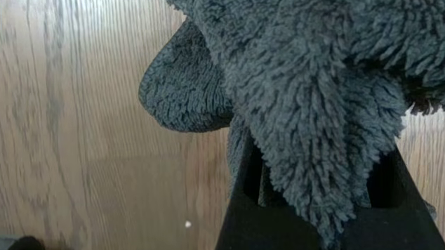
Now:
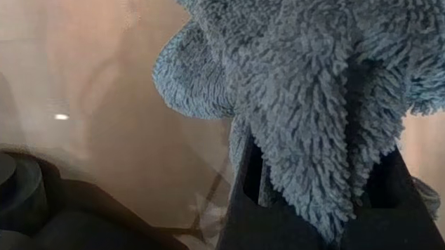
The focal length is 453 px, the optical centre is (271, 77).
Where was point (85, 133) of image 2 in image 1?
[210, 240]
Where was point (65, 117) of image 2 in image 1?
[195, 225]
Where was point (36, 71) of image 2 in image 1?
[179, 183]
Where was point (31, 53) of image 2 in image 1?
[178, 166]
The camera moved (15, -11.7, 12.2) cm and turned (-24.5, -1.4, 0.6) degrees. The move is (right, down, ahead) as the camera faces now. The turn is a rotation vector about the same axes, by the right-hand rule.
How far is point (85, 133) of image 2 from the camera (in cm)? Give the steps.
Same point in image 1: (210, 240)
Lens distortion: small
Corrected for the turn = (210, 240) rotated by (24.5, 1.4, -0.6) degrees = (225, 40)
Disparity in x = 225 - 85 = 140 px
Pixels from centre = 225 - 271 = -46 px
Depth = (focal length * move right - pixels from centre * move ahead) / disparity = (453 * 15 - (-46) * 12.2) / 140 = (6795 - (-561.2)) / 140 = 7356.2 / 140 = 52.5 cm
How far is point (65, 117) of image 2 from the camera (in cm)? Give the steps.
Same point in image 1: (195, 225)
Lens distortion: small
Corrected for the turn = (195, 225) rotated by (24.5, 1.4, -0.6) degrees = (210, 27)
Disparity in x = 210 - 65 = 145 px
Pixels from centre = 210 - 271 = -61 px
Depth = (focal length * move right - pixels from centre * move ahead) / disparity = (453 * 15 - (-61) * 12.2) / 145 = (6795 - (-744.2)) / 145 = 7539.2 / 145 = 52.0 cm
